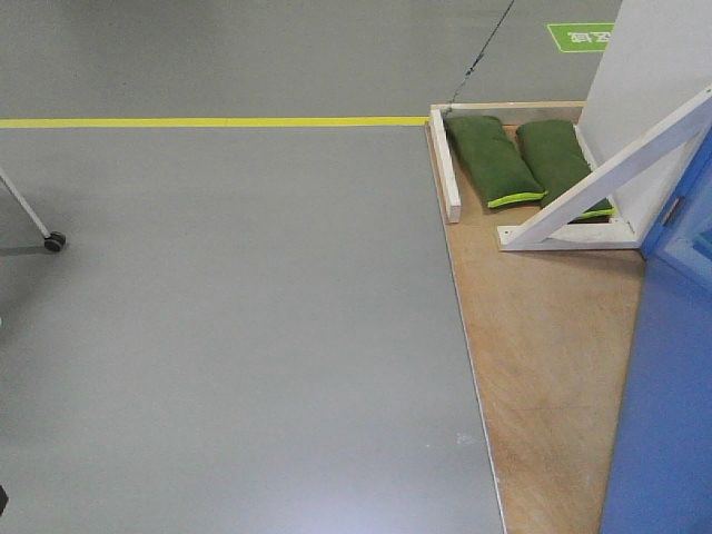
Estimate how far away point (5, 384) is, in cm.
141.0
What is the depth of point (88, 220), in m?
1.836
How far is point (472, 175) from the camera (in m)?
1.851
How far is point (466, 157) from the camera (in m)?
1.877
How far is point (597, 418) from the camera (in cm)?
132.4
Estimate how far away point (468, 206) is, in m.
1.798
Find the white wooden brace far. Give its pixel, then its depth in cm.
(556, 234), 166.6 cm
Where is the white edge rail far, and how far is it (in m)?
(569, 110), 2.051 m
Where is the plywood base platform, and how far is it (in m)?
(550, 335), 1.492 m
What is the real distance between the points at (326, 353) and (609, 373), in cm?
73.8
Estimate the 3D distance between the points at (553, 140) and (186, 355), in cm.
140.0
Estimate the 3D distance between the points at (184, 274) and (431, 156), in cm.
94.8
